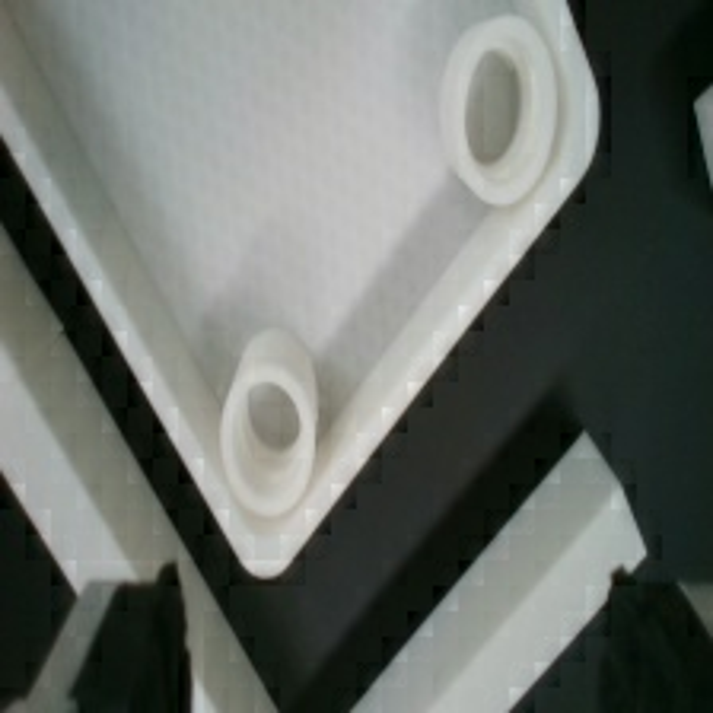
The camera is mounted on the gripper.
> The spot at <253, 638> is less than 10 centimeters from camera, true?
no
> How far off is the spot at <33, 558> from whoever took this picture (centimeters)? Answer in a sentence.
From where the picture was taken, the spot at <33, 558> is about 21.1 centimeters away.
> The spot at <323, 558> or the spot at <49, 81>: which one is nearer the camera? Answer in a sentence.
Out of the spot at <323, 558> and the spot at <49, 81>, closest to the camera is the spot at <49, 81>.
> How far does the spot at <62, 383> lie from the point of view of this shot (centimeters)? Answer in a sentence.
Seen from the camera, the spot at <62, 383> lies at a depth of 18.6 centimeters.
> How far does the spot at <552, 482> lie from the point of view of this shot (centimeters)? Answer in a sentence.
By my estimate, the spot at <552, 482> is 21.0 centimeters from the camera.
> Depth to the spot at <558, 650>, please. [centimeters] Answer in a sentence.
From the lens, the spot at <558, 650> is about 19.5 centimeters away.
